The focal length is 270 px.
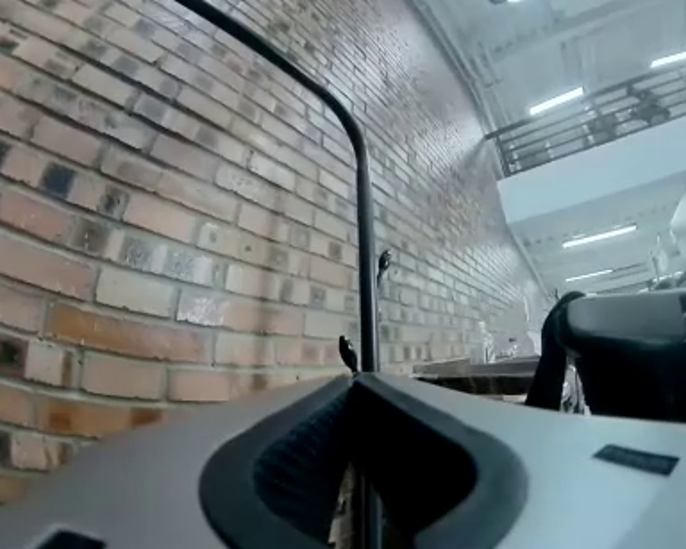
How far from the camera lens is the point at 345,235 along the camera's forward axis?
72.1cm

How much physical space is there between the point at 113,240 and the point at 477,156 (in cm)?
325.1

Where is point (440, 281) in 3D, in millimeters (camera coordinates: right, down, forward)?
(426, 36, 1142)

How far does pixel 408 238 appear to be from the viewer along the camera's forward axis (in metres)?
0.987

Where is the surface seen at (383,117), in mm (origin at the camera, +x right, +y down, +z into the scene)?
(171, -679, 1038)

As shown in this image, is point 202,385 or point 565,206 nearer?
point 202,385

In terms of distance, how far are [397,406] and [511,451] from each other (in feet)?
0.126

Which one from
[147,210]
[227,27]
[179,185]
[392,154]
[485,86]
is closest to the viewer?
[227,27]

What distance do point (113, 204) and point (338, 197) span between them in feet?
1.733

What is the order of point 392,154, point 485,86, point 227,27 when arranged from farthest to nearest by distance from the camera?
point 485,86, point 392,154, point 227,27

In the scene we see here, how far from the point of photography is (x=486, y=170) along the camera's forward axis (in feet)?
9.783

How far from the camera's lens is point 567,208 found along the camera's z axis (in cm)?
304.1

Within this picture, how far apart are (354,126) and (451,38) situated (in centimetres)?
528.1

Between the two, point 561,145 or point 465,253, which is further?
point 561,145

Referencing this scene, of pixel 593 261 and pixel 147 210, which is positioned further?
pixel 593 261

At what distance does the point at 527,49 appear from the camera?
325.0cm

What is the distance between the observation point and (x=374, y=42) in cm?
117.7

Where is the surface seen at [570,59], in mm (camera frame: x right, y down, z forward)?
(4055, -3704, 2953)

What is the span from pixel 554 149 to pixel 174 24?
506.1 cm

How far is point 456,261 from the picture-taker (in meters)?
1.349

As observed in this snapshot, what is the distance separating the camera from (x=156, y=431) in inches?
2.60

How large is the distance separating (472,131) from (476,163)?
2.729 ft

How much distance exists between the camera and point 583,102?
305.7cm
